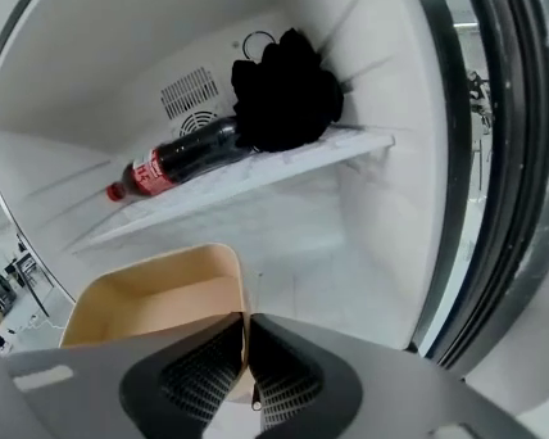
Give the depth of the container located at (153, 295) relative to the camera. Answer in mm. 152
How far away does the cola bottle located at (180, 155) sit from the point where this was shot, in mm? 217
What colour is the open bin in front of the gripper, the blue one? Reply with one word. Beige
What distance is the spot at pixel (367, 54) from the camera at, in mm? 95
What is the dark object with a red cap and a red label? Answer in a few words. A bottle of cola
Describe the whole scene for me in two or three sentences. A gripper with two black, ridged fingers is reaching into a white compartment that looks like the inside of a fridge. On a shelf there is a bottle with a red label lying on its side, next to a fuzzy black object, with vents in the wall behind them. An open beige bin sits below the shelf, and part of a room is visible outside the compartment.
